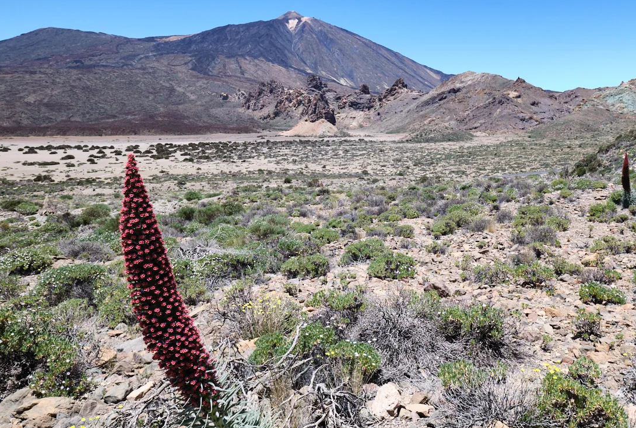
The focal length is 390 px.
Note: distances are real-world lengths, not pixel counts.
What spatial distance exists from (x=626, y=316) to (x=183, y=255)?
811 centimetres

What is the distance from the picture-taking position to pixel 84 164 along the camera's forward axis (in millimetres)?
41882

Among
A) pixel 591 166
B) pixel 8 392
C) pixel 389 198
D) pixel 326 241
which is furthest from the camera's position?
pixel 591 166

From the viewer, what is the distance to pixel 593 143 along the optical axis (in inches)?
1652

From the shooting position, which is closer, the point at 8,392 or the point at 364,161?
the point at 8,392

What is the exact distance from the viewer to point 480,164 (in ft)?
99.2

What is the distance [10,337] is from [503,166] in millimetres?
29346

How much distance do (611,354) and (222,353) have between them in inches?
157

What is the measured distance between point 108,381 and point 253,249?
452 centimetres

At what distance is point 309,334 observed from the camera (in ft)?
14.5

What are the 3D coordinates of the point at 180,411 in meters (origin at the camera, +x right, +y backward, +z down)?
(-0.89, -2.96, 1.32)

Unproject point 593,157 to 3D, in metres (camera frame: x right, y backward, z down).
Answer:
(15.40, -19.62, -3.14)

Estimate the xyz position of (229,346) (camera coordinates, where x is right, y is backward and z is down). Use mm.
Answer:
(-934, -4797, 1469)

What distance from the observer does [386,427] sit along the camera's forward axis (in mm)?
3537

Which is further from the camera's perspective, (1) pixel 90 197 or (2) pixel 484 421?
(1) pixel 90 197

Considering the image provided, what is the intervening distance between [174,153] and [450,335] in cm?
4944

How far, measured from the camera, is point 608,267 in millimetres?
6014

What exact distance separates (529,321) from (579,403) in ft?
6.31

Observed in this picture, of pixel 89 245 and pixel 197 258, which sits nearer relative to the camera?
pixel 197 258

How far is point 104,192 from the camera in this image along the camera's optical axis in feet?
82.7

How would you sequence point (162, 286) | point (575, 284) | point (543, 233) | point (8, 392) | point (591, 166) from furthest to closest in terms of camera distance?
point (591, 166) → point (543, 233) → point (575, 284) → point (8, 392) → point (162, 286)

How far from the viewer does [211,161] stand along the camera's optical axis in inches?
1661

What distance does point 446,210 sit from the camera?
475 inches
